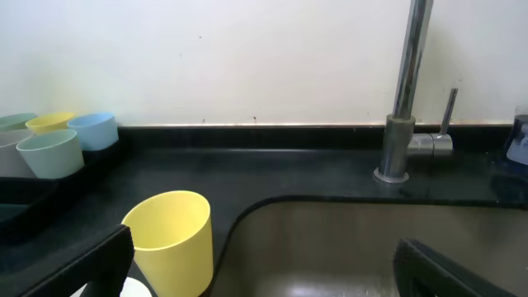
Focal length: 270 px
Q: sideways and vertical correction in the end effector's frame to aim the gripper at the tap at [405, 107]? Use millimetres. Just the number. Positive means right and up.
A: (182, -41)
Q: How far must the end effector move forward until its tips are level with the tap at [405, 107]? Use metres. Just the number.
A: 0.273
